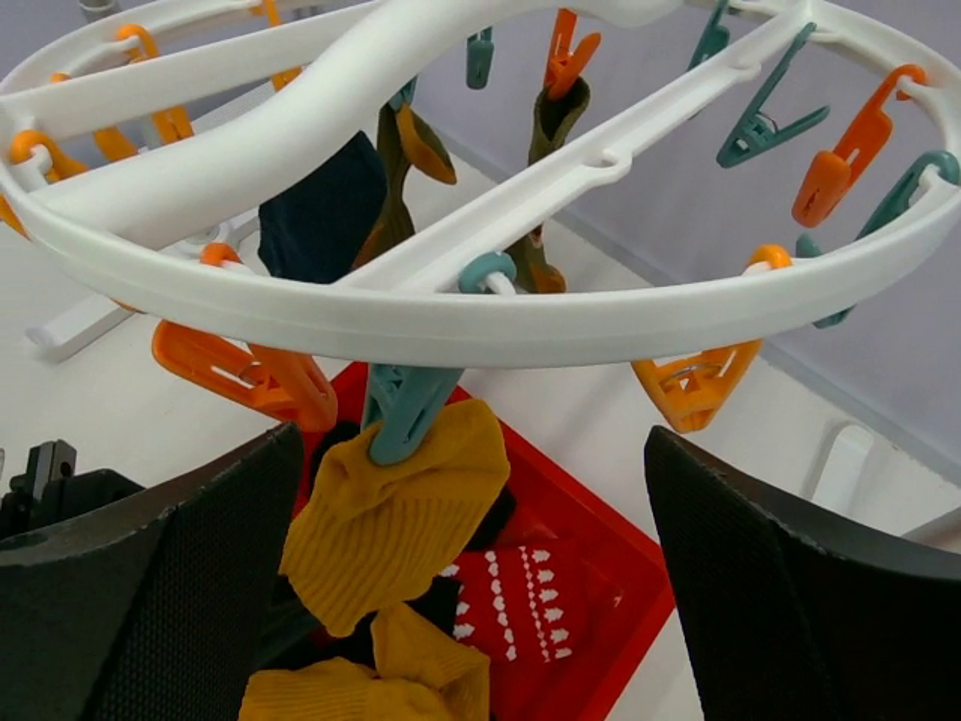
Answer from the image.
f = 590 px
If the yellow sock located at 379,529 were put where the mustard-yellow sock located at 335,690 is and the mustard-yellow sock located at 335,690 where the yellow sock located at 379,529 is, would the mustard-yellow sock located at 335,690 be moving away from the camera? No
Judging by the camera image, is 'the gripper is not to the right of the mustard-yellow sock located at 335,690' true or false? False
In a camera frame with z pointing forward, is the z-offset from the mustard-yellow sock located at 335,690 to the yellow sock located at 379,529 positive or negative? Negative
